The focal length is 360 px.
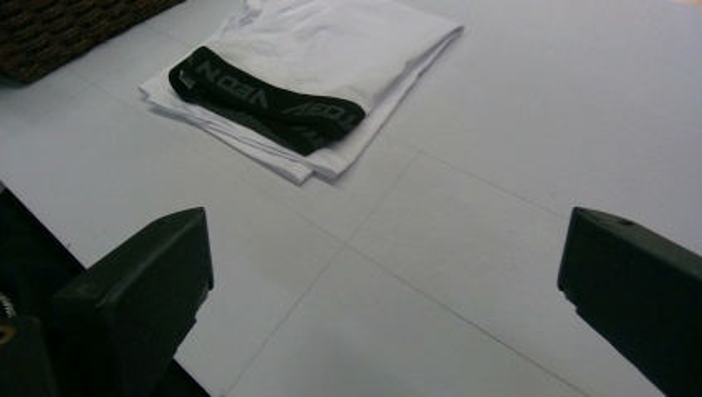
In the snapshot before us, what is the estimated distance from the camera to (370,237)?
0.747ft

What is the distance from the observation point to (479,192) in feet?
0.790

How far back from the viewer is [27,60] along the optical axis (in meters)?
0.337

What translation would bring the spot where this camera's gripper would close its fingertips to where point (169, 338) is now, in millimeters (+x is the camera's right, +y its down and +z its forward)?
(-45, 22, -41)

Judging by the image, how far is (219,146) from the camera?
0.282m

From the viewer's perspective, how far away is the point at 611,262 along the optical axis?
0.255 ft

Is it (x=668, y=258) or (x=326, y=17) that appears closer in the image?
(x=668, y=258)

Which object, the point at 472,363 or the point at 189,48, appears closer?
the point at 472,363

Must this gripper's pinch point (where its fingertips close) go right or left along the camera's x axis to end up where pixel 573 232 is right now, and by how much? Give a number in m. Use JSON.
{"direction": "right", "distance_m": 0.046}

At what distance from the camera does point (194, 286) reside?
81 millimetres

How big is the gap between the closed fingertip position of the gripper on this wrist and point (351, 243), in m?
0.116

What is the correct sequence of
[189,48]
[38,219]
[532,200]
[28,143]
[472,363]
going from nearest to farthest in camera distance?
[472,363], [532,200], [38,219], [28,143], [189,48]

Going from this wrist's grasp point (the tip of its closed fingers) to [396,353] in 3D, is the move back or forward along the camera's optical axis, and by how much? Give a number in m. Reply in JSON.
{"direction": "forward", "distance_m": 0.076}

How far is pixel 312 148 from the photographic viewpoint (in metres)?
0.257

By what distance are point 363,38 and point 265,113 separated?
12.7 cm

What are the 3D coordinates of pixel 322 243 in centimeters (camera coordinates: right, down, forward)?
(-1.8, 2.9, 22.8)

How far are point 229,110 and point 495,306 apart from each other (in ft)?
0.792

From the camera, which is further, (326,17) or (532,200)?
(326,17)

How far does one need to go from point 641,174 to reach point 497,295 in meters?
0.138

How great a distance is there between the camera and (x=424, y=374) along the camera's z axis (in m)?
0.181

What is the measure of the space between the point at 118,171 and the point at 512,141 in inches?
11.76

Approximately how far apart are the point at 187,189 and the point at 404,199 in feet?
0.510

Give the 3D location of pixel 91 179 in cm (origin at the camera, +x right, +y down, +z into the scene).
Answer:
(-19.7, -1.4, 27.2)

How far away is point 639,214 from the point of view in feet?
0.730

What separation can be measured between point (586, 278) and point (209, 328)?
0.187 meters

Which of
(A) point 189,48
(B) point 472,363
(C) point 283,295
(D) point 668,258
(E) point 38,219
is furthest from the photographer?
(A) point 189,48

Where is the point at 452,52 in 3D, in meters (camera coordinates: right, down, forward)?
(0.094, -0.134, 0.329)
